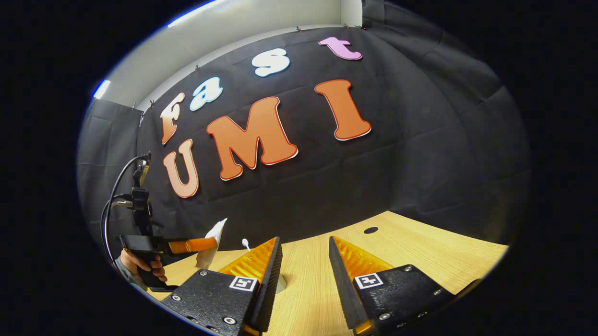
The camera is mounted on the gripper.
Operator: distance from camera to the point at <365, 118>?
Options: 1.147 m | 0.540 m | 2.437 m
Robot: 0.540 m
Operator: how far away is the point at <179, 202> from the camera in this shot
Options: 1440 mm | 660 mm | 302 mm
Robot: 660 mm
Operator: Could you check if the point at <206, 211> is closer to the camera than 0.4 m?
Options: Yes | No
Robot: No
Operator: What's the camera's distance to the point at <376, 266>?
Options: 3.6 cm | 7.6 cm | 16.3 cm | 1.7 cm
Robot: 7.6 cm
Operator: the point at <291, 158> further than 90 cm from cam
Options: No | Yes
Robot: No
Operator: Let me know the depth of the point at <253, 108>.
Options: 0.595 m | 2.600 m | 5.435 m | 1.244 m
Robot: 0.595 m
